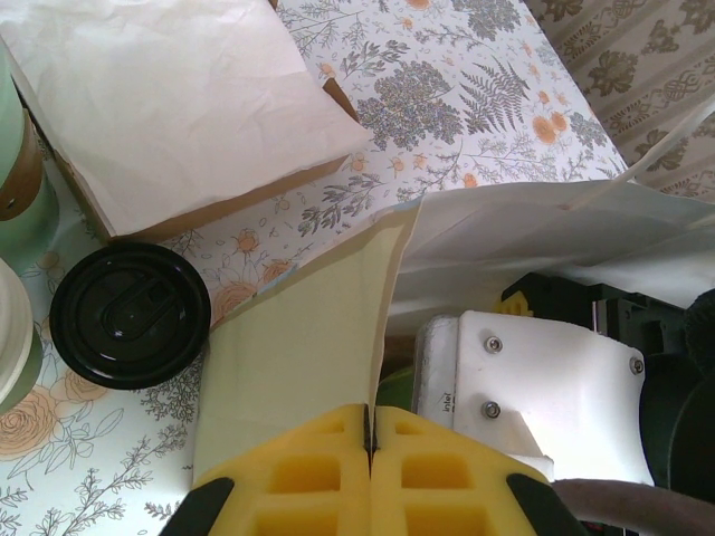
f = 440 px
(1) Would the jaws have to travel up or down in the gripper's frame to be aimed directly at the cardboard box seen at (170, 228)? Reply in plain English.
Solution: It's down in the gripper's frame.
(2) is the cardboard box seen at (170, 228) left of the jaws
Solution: yes
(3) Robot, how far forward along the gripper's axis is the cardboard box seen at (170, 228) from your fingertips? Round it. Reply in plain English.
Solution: About 21 centimetres.
